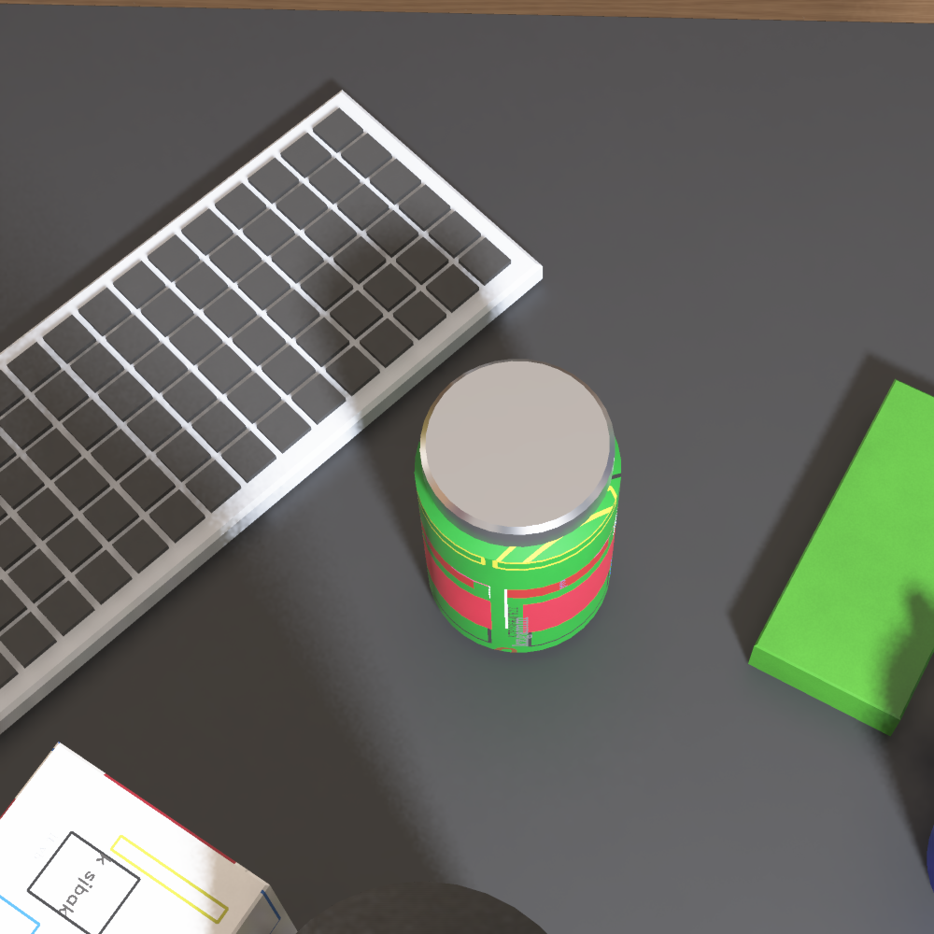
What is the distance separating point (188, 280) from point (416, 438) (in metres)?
0.12

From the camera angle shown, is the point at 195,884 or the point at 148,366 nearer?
the point at 195,884

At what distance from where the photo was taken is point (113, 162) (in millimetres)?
828

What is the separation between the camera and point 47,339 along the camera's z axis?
770mm

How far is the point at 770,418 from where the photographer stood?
0.76 m

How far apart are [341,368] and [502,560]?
0.529 ft

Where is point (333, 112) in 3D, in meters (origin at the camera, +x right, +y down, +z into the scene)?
(-0.059, -0.158, 0.815)

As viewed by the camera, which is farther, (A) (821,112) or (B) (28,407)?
(A) (821,112)

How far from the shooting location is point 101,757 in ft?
2.33

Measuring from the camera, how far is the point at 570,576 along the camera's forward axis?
657 mm

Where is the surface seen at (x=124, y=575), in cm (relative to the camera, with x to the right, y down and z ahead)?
(-13.6, 4.3, 72.4)

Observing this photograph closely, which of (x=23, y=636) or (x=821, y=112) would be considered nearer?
(x=23, y=636)

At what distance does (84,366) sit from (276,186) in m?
0.12

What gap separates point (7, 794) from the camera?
0.70 meters

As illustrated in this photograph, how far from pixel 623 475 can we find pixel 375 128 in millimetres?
197

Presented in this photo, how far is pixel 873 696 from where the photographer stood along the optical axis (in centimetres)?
68.7

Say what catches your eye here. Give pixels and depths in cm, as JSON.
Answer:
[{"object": "jar", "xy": [518, 503], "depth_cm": 61.9}]

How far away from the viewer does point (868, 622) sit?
70.0 cm
